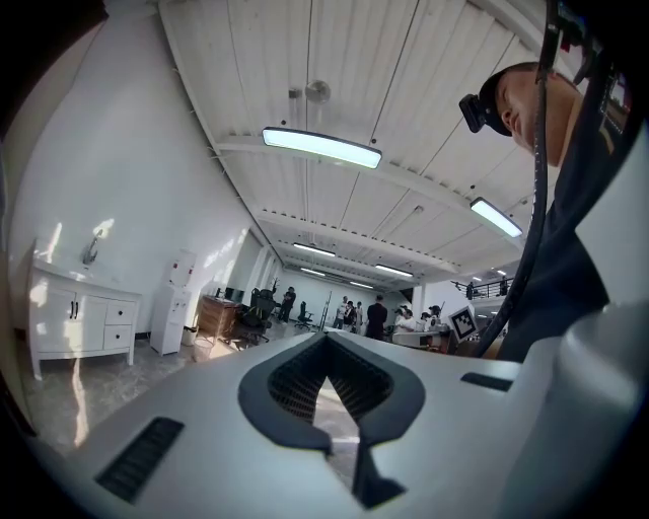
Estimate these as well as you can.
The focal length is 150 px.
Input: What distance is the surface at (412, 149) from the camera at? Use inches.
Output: About 53.0 in.
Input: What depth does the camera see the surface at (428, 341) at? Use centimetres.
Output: About 26.7 cm.
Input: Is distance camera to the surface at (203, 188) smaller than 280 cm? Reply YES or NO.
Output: YES.
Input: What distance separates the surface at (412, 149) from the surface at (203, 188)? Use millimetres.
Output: About 2825 mm.
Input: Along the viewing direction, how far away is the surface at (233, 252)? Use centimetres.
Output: About 317.8 cm.
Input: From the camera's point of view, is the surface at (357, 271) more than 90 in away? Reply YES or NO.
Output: YES.
